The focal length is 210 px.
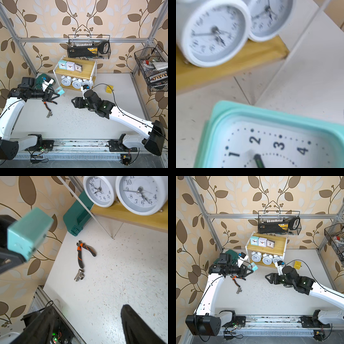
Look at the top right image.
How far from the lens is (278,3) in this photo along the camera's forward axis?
288mm

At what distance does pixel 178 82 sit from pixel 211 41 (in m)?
0.056

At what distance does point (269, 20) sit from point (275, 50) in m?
0.040

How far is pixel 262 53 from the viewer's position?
1.015 feet

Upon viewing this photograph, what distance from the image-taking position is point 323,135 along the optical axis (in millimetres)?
79

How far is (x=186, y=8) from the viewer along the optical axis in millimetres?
204

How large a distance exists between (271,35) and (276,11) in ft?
0.095

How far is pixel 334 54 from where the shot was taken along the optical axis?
2.152 ft

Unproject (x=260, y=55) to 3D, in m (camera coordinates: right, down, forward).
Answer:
(0.000, -0.036, 0.307)

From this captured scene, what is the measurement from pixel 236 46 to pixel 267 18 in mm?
68

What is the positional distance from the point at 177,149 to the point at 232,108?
0.310m

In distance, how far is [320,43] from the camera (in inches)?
25.86

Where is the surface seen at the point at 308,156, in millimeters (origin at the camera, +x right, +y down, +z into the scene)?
(18, 25, 77)

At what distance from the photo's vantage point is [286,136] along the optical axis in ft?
0.263

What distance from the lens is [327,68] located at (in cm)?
61.0

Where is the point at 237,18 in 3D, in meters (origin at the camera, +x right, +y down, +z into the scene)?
(-0.024, -0.065, 0.241)

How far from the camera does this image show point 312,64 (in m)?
0.595
